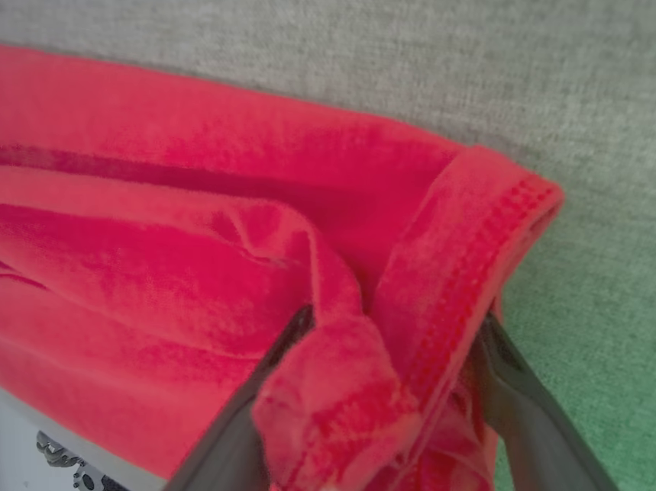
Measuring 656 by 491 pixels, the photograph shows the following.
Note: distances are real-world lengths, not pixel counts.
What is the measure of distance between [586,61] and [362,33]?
47 mm

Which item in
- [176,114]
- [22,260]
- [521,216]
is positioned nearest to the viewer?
[521,216]

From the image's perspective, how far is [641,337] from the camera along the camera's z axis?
0.223 feet

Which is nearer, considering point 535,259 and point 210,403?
point 535,259

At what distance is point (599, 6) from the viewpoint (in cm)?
6.2

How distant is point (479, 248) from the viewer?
0.065 meters

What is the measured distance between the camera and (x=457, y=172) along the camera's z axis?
0.069 m

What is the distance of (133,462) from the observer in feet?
0.478

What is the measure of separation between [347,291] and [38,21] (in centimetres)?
13.6

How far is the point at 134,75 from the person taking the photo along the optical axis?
11.1 centimetres

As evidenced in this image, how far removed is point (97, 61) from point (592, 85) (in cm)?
13.1

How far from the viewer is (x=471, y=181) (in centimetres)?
6.8

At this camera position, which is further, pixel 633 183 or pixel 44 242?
pixel 44 242

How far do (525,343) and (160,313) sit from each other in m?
0.099

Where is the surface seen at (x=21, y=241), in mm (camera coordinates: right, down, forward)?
(-96, -1, 133)

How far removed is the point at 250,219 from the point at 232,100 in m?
0.030

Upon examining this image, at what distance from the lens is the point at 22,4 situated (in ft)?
0.445

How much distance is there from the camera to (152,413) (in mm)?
132

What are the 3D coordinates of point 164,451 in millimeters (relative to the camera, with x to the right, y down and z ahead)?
(-55, 70, 135)

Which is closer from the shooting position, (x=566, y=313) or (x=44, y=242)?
(x=566, y=313)

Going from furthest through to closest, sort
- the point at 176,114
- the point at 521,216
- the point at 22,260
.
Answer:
the point at 22,260
the point at 176,114
the point at 521,216

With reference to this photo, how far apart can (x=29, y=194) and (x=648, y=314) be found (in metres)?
0.167

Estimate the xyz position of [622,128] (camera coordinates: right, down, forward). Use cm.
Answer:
(5.6, -2.2, 6.4)
